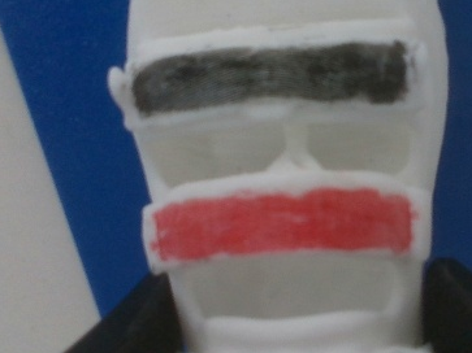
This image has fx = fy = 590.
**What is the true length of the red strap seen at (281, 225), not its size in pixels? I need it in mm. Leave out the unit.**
36

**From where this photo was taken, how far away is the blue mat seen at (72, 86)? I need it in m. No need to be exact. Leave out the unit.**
0.14

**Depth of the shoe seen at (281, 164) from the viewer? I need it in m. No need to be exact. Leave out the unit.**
0.08

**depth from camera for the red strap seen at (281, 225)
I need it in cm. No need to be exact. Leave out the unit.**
8

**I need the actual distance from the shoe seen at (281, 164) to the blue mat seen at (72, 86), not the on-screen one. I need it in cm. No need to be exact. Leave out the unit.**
8

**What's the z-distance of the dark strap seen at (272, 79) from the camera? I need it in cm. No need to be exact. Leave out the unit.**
8

